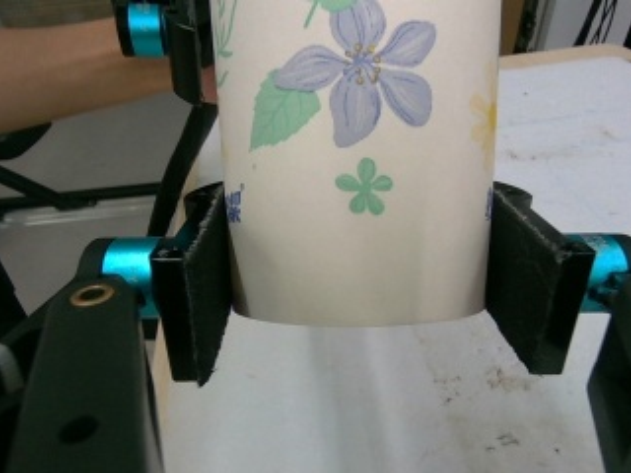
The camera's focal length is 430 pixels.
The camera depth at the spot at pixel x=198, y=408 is 22.2cm.
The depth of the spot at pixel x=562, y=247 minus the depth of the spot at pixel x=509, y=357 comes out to -15.3cm.
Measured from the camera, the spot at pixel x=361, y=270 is 7.8cm away.
